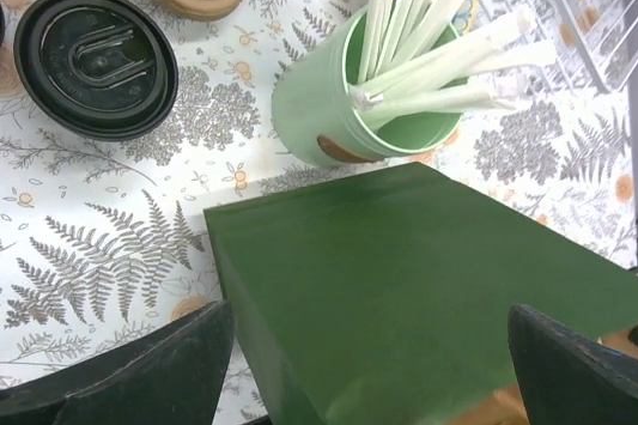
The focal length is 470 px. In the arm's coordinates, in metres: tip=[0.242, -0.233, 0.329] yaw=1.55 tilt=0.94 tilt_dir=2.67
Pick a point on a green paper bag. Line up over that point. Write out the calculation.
Green paper bag: at (374, 284)
Going straight down, the gripper lands at: (241, 272)
Gap right in the picture ≈ 0.063 m
Gap up in the picture ≈ -0.005 m
Picture right, in the arm's axes = (cos(yaw), sin(yaw)) = (cos(1.55), sin(1.55)) = (0.021, 1.000)
Picture up, in the arm's axes = (-sin(yaw), cos(yaw)) = (-1.000, 0.021)
Move = gap right * picture right + gap up * picture up = 0.063 * (0.021, 1.000) + (-0.005) * (-1.000, 0.021) = (0.006, 0.063) m
Goal = tip + move = (0.242, -0.233) + (0.006, 0.063) = (0.248, -0.170) m
Distance to move = sqrt(0.006^2 + 0.063^2) = 0.063 m
Already lined up (within 0.02 m)? 0.063 >= 0.02, so no
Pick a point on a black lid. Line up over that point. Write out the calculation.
Black lid: at (97, 67)
Going straight down, the gripper lands at: (241, 272)
Gap right in the picture ≈ -0.074 m
Gap up in the picture ≈ 0.122 m
Picture right, in the arm's axes = (cos(yaw), sin(yaw)) = (cos(1.55), sin(1.55)) = (0.021, 1.000)
Picture up, in the arm's axes = (-sin(yaw), cos(yaw)) = (-1.000, 0.021)
Move = gap right * picture right + gap up * picture up = -0.074 * (0.021, 1.000) + 0.122 * (-1.000, 0.021) = (-0.124, -0.071) m
Goal = tip + move = (0.242, -0.233) + (-0.124, -0.071) = (0.118, -0.304) m
Distance to move = sqrt((-0.124)^2 + (-0.071)^2) = 0.143 m
Already lined up (within 0.02 m)? 0.143 >= 0.02, so no
